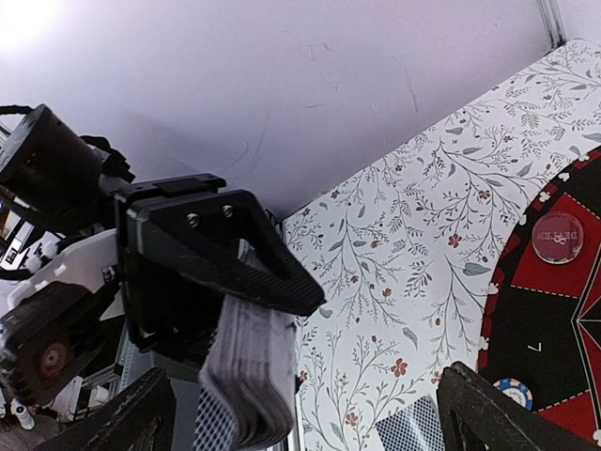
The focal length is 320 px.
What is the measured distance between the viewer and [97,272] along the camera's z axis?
13.6cm

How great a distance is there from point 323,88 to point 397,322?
396 millimetres

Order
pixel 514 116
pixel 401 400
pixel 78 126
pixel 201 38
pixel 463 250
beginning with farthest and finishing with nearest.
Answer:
1. pixel 78 126
2. pixel 201 38
3. pixel 514 116
4. pixel 463 250
5. pixel 401 400

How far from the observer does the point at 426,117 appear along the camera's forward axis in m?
0.561

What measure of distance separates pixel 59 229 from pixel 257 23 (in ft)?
1.411

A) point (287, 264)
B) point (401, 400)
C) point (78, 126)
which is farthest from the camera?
point (78, 126)

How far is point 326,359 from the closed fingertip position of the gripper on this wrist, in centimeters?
30.3

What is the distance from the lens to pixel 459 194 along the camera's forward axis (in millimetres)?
389

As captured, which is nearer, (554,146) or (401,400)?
(401,400)

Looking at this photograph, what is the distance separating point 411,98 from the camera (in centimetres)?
53.7

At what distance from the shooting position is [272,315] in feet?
0.372

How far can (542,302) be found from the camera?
0.245 m

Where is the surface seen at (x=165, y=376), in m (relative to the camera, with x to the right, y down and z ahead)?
(-0.046, 0.051, 0.093)

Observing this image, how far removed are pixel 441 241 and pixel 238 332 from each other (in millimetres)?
332

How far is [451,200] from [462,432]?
362mm

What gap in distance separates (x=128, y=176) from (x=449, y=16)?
21.64 inches

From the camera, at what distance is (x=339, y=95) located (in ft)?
1.738

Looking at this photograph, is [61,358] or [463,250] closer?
[61,358]

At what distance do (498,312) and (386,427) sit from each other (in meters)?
0.161

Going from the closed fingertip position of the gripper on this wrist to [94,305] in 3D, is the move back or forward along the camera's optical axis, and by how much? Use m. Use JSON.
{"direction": "forward", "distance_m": 0.021}

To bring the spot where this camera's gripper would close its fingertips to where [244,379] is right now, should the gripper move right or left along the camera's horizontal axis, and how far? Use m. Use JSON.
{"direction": "left", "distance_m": 0.018}

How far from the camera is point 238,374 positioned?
0.083m

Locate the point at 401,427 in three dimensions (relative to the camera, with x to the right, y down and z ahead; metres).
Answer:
(0.098, 0.202, 0.263)

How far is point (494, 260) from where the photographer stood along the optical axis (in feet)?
1.008

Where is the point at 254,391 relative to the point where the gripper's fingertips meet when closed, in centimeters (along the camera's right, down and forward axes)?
(-1.5, -0.4, -1.0)

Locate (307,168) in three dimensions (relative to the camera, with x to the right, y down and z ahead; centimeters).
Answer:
(1.1, -10.9, 62.2)
